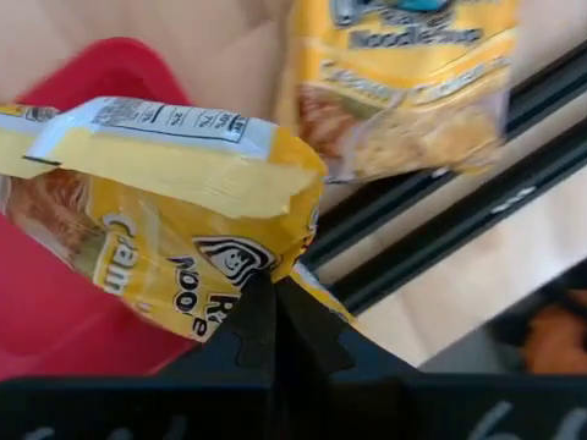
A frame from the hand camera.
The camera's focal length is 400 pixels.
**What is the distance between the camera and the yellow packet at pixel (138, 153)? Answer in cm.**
9

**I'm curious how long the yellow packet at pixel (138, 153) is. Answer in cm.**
9

